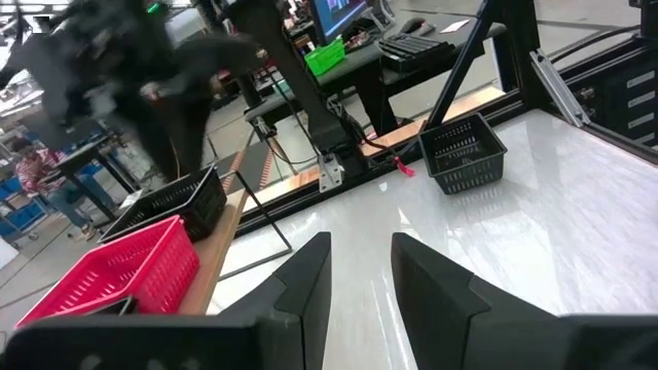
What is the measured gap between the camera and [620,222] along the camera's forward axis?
36.8 cm

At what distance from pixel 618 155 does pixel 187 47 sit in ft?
1.757

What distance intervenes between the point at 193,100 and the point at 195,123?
0.85 inches

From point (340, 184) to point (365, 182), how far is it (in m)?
0.050

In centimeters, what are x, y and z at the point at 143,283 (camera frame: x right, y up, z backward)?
(-16.9, -8.5, -29.6)

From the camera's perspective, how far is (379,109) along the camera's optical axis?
3.405 feet

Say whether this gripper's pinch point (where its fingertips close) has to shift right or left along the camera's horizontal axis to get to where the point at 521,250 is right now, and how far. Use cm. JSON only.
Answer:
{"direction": "right", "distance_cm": 21.6}

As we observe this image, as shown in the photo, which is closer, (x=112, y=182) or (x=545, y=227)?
(x=545, y=227)

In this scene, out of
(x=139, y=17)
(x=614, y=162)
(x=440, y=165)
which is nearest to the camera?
(x=139, y=17)

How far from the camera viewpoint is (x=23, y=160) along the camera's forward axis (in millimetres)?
3407

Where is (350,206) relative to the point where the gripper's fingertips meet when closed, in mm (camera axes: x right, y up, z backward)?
(24, -15, -525)

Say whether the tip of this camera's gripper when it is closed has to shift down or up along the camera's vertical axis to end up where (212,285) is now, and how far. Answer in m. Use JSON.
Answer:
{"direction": "down", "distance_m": 0.089}

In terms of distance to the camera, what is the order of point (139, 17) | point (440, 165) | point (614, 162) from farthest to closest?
point (440, 165) > point (614, 162) > point (139, 17)

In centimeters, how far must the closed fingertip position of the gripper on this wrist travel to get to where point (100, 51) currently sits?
24.1

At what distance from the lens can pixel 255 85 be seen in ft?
3.500

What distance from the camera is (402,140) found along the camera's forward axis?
0.728 meters

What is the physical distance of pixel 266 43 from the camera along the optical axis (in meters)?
0.498

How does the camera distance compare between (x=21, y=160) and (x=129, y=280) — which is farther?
(x=21, y=160)

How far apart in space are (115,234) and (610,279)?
0.557 m

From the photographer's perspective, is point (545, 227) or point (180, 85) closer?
point (180, 85)

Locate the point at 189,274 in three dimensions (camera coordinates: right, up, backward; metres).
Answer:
(-0.160, -0.097, -0.372)

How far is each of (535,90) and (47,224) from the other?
17.614 ft

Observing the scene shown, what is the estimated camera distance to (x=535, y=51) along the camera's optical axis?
1.883 ft

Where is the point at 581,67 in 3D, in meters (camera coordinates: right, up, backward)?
(0.469, 0.227, -0.618)

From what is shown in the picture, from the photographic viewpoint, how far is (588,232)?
37.5 cm

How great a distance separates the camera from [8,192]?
3765 millimetres

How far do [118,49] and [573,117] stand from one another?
0.618 metres
